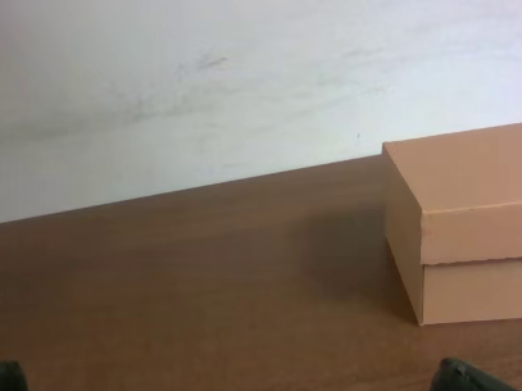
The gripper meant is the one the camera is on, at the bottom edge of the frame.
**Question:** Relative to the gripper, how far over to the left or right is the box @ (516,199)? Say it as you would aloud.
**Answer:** seven inches to the right

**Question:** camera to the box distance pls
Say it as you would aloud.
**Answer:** ten inches

